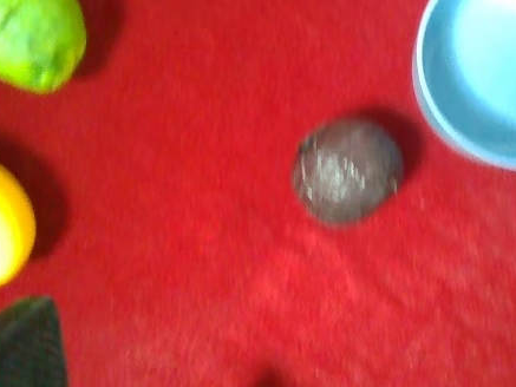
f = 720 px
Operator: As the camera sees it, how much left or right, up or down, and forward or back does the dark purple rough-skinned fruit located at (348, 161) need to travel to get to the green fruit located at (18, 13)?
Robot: 16.1 centimetres left, 7.2 centimetres up, 0.3 centimetres back
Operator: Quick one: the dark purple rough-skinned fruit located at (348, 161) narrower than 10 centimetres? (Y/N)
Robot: Y
